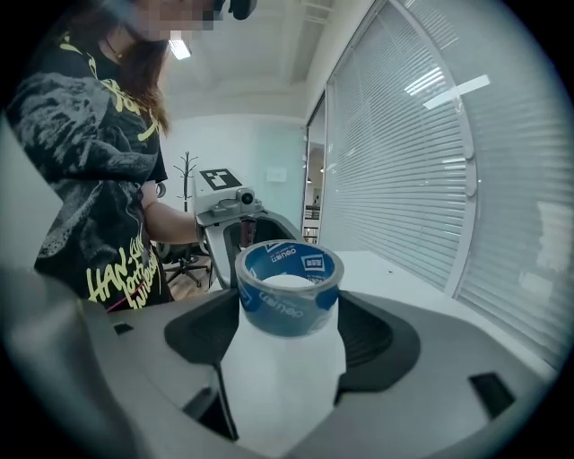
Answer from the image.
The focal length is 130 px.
Prompt: For this photo, is the roll seen at (287, 297) or the point at (290, 110) closer to the camera?
Response: The roll seen at (287, 297)

Prompt: If I'm looking through this camera, how far away is the point at (342, 236)? Measure in feet. No need to be exact. Spell it out.
Response: Three feet

Prompt: distance from the point at (230, 182) to the point at (342, 236)? Measure in feet. No need to be exact. Spell it out.
Response: Three feet

Prompt: In terms of depth, which comes first from the camera: the point at (230, 182) or the point at (187, 122)?
Response: The point at (230, 182)

